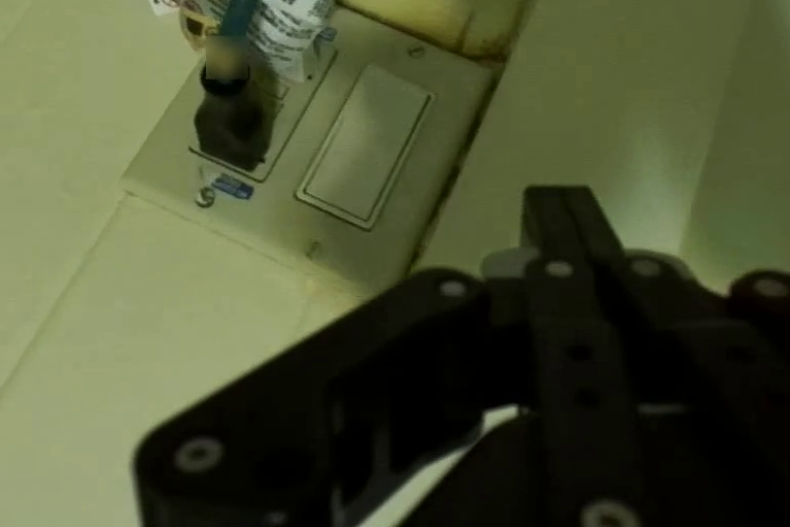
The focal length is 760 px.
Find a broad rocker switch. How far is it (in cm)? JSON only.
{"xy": [367, 146], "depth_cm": 30.0}
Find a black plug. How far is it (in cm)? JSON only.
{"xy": [235, 130], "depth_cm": 26.8}
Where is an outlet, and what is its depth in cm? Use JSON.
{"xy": [289, 114], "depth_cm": 30.2}
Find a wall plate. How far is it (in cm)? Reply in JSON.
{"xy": [421, 187], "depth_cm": 29.6}
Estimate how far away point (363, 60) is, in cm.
31.6
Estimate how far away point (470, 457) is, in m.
0.089
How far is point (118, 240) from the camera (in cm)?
28.1
